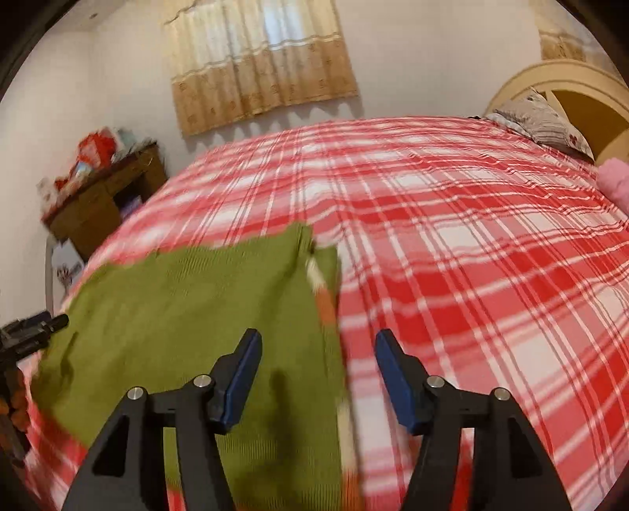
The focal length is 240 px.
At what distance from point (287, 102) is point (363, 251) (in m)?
1.85

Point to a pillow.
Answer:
[539,117]

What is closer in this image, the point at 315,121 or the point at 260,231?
the point at 260,231

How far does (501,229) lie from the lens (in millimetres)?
236

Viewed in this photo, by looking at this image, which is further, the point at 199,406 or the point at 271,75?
the point at 271,75

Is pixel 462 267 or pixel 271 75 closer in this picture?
pixel 462 267

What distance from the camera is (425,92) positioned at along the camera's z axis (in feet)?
4.81

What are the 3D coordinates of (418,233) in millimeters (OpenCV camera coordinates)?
(115, -43, 256)

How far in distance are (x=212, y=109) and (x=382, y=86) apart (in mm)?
1387

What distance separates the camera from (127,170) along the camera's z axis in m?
1.32

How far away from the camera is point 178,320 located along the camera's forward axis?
201mm

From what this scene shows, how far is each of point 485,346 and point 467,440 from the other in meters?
0.07

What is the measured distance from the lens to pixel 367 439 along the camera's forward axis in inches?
4.57

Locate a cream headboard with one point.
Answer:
(581,90)

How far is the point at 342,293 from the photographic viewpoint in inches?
8.19

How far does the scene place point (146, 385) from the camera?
0.481 feet

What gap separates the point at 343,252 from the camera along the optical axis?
24.5cm

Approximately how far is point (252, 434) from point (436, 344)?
0.454 ft

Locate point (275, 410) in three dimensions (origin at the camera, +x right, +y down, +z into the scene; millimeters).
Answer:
(-25, 85, 129)

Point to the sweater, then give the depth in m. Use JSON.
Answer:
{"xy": [196, 314], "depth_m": 0.203}
